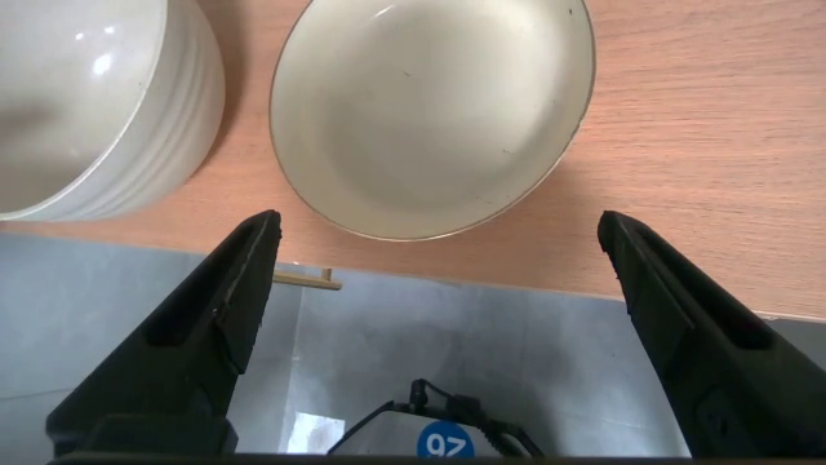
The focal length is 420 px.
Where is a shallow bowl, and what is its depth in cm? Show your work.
Location: (433, 116)
Opposite edges: (270, 120), (581, 120)
Size in pixels = 581 − 270 = 311 px
Physical size ≈ 15.0 cm
Depth = focal length × physical size ÷ size in pixels = 420 × 15.0 ÷ 311 = 20.3 cm
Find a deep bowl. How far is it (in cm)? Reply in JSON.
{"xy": [89, 105], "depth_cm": 26.8}
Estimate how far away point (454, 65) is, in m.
0.22
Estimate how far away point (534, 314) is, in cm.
94.7
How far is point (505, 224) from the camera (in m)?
0.20
